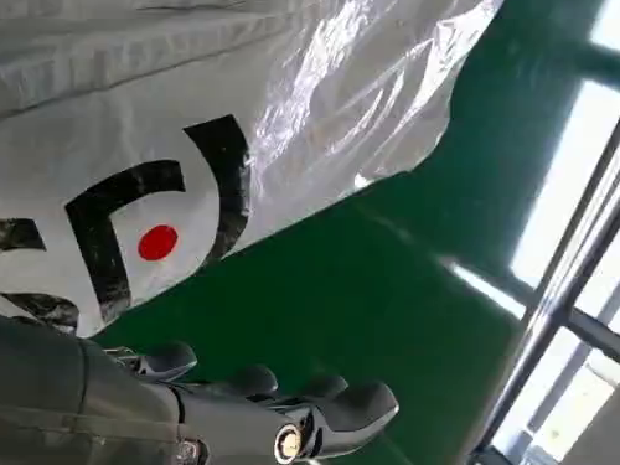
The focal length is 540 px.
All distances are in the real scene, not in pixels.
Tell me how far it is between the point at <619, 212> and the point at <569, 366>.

3.1ft

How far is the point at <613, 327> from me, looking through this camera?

10.2ft

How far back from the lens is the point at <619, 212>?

9.8ft

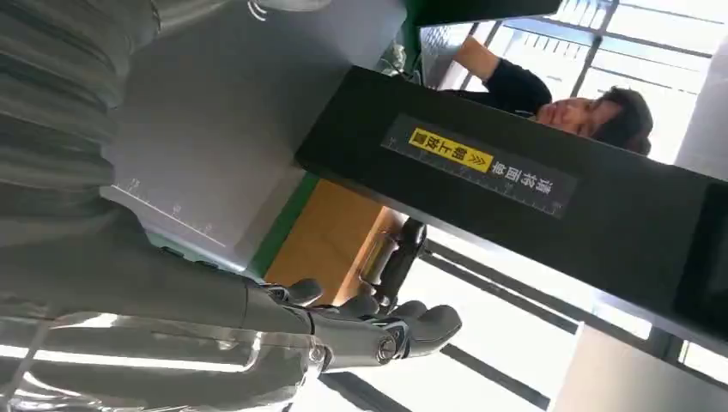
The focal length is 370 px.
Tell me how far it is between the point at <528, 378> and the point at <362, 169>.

9.5ft

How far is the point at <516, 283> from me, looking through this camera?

9.7ft

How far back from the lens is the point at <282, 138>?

1.4ft

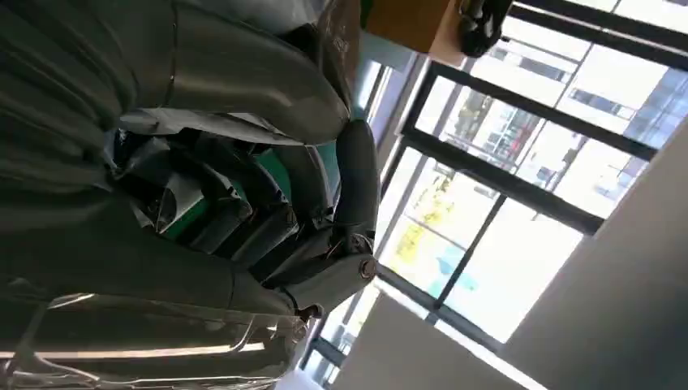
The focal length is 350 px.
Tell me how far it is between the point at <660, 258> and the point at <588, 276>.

1.3ft

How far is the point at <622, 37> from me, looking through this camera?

7.9ft

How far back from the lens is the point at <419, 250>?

11.1ft

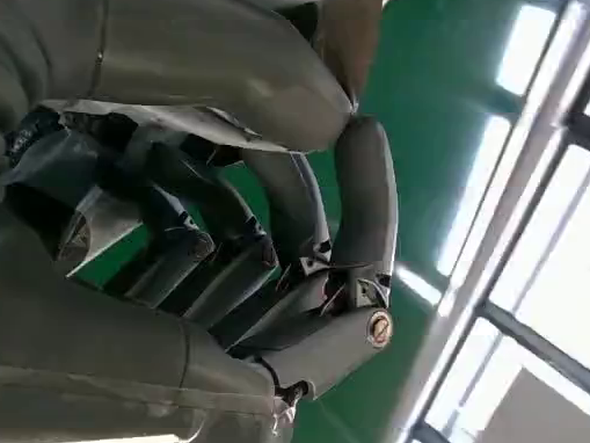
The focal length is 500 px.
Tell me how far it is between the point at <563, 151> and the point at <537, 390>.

4.6ft

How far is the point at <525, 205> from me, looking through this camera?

10.0ft

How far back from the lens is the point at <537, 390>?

8.3ft

